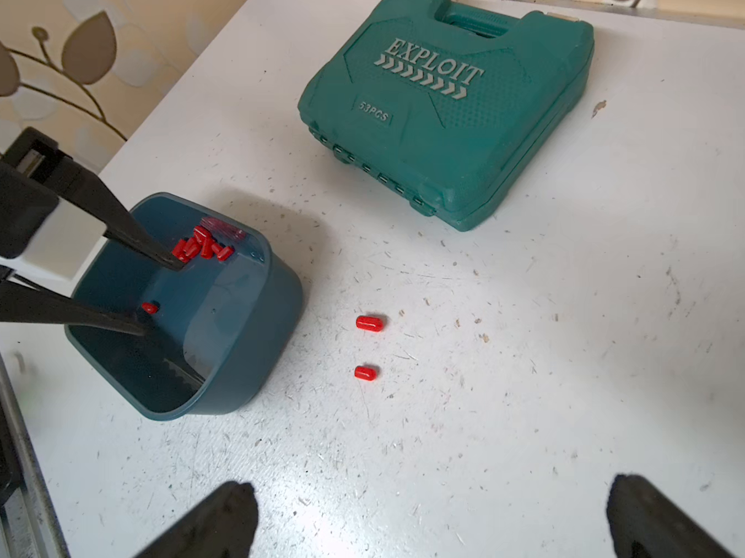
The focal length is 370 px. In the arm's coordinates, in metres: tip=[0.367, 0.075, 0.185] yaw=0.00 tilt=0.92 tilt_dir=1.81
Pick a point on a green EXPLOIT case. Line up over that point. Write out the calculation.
Green EXPLOIT case: at (439, 99)
Where the gripper would land: (504, 484)
Gap right in the picture ≈ -0.026 m
Gap up in the picture ≈ 0.285 m
Picture right, in the arm's axes = (cos(yaw), sin(yaw)) = (cos(0.00), sin(0.00)) = (1.000, 0.000)
Picture up, in the arm's axes = (-sin(yaw), cos(yaw)) = (0.000, 1.000)
Move = gap right × picture right + gap up × picture up = -0.026 × (1.000, 0.000) + 0.285 × (0.000, 1.000) = (-0.026, 0.285) m
New position = tip + move = (0.367, 0.075) + (-0.026, 0.285) = (0.341, 0.360) m
Length of the move = √((-0.026)² + 0.285²) = 0.286 m
Lined up before moving (within 0.02 m)? 0.286 ≥ 0.02, so no
